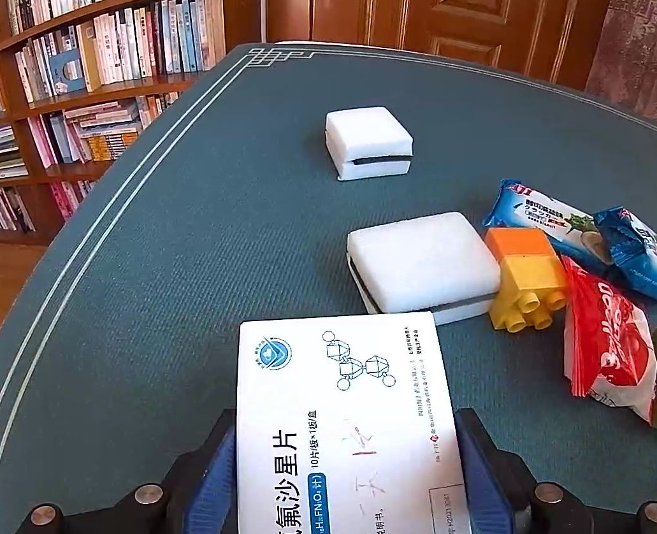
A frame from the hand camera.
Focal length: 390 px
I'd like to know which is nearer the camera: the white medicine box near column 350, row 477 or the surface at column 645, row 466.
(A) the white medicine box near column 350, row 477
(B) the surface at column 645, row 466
A
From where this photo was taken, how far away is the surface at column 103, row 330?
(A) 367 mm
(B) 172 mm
B
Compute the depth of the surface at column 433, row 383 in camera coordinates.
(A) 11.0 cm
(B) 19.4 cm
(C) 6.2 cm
A
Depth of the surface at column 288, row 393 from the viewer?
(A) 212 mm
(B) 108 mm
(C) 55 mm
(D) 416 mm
B
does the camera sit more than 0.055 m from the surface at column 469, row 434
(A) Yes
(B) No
A
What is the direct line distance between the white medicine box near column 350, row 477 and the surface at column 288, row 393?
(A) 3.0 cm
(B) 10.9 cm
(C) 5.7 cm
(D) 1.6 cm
A
